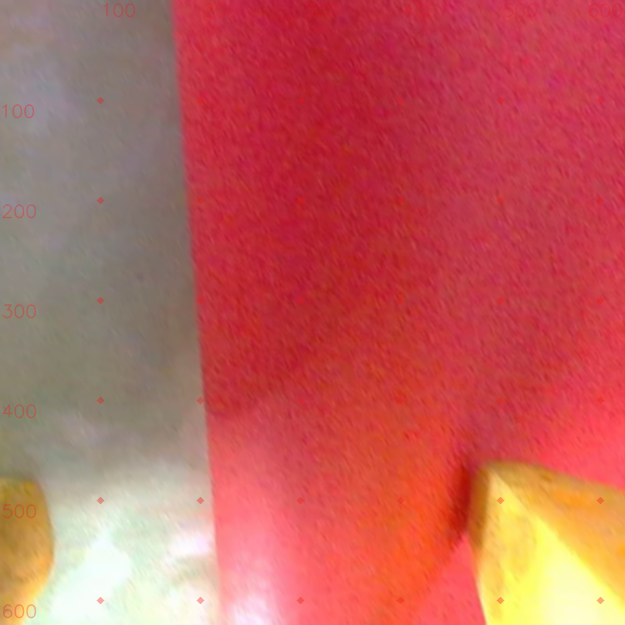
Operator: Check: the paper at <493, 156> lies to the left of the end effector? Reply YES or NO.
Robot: NO.
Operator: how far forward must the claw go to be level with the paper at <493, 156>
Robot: 10 mm.
